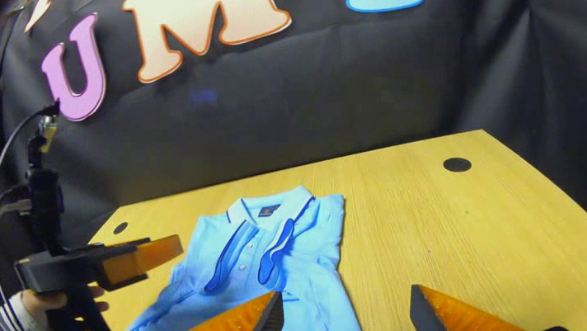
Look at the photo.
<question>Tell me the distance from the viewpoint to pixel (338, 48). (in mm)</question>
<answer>475</answer>
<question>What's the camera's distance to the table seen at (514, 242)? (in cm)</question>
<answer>23.4</answer>
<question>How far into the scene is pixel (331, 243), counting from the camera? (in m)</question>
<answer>0.341</answer>
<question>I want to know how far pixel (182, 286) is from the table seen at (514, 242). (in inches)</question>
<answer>18.7</answer>
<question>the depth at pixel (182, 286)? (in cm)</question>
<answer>33.6</answer>
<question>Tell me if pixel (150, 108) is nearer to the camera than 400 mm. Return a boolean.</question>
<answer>false</answer>
